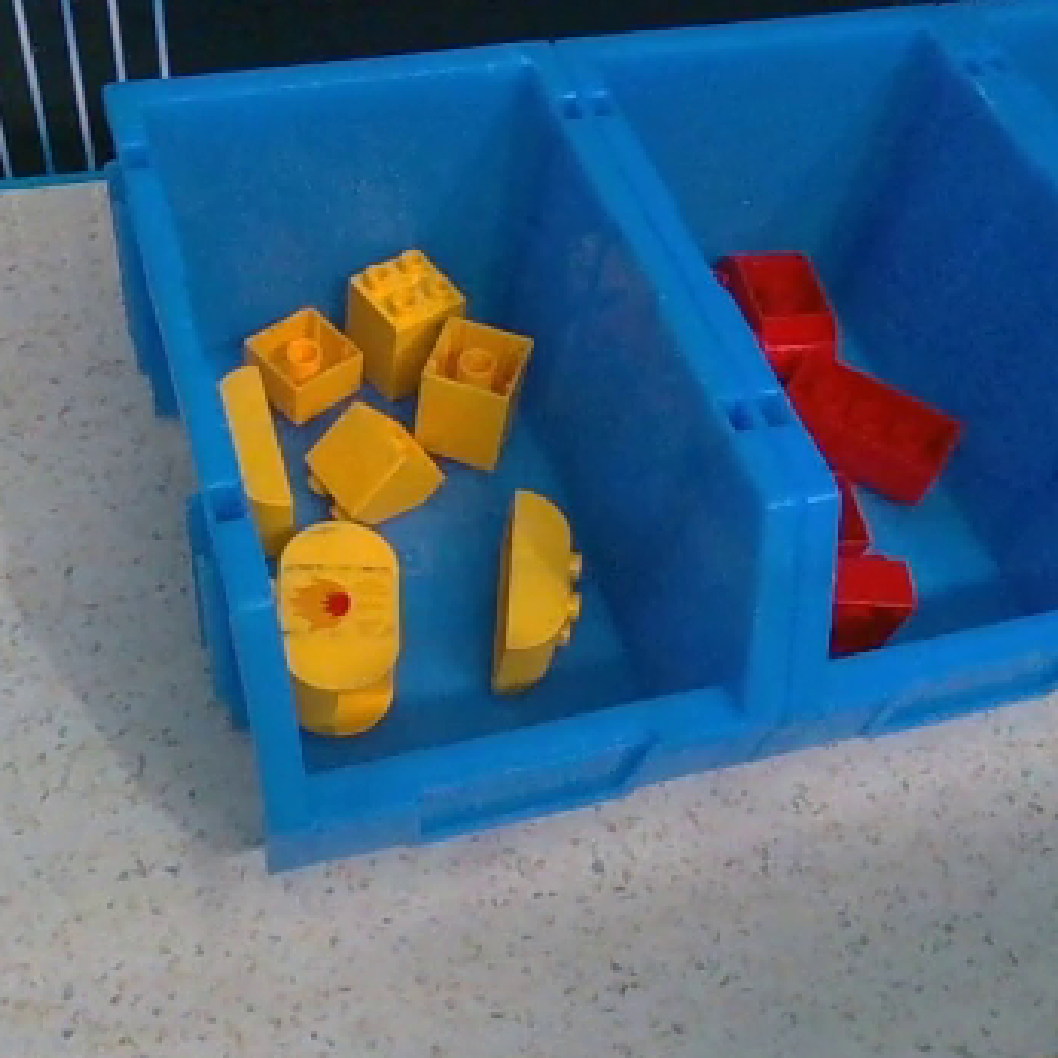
If the wrist rolled 180 degrees so the camera is upside down, would the yellow lego at (x=403, y=300) show up to the right or left of the red lego at (x=775, y=291)?
=> right
To grab the yellow lego at (x=403, y=300) from the side while staying clear of the red lego at (x=775, y=291), approach from its right or left side, camera's view?
=> left
